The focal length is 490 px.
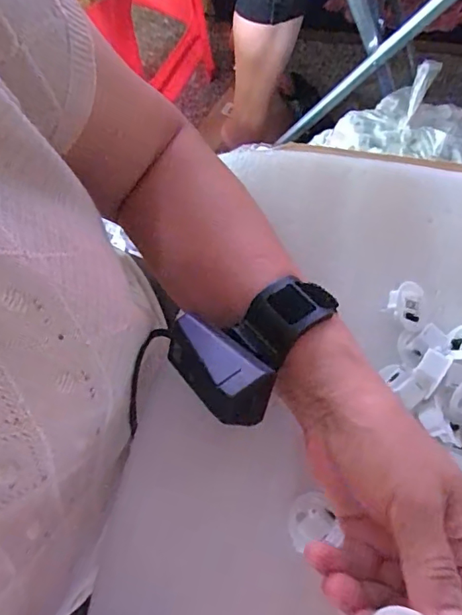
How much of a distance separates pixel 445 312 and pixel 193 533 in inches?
8.78

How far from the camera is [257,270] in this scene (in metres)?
0.29

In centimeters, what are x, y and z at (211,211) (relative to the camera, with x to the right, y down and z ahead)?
(-1.2, -6.0, 30.9)

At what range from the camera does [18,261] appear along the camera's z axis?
192 mm

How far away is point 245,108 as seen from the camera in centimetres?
103.2

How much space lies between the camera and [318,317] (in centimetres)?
26.8

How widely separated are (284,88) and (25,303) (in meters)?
1.21

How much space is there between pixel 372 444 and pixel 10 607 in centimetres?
18.1

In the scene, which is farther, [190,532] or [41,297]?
[190,532]

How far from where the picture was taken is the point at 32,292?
197 millimetres

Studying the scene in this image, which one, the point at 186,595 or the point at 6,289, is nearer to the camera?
the point at 6,289

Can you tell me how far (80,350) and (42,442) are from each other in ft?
0.15

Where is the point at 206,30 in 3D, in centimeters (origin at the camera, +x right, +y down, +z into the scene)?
(-6.6, -73.8, 130.5)

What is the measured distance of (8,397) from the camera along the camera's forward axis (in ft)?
0.66

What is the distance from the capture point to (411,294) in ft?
1.07

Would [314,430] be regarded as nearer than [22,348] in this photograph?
No

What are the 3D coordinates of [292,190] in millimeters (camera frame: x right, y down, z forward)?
(45, -86, 360)

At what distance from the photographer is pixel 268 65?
35.50 inches

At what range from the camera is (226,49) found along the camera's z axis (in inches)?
52.34

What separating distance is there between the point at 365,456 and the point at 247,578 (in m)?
0.12

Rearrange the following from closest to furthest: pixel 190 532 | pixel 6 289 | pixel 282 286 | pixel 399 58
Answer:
1. pixel 6 289
2. pixel 282 286
3. pixel 190 532
4. pixel 399 58

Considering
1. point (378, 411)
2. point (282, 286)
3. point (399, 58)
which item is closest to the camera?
point (378, 411)

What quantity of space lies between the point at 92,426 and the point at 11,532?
5.6cm
